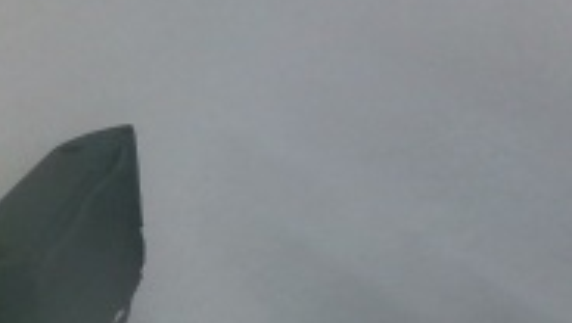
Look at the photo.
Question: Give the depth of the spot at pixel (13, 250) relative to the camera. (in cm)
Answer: roughly 6.7 cm

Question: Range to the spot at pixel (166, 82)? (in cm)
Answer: roughly 17.2 cm

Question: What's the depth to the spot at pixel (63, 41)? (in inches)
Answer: roughly 7.3 in

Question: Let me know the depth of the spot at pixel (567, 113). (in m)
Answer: roughly 0.151 m

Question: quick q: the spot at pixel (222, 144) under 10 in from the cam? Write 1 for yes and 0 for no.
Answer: 1

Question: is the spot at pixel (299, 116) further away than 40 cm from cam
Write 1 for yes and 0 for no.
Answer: 0

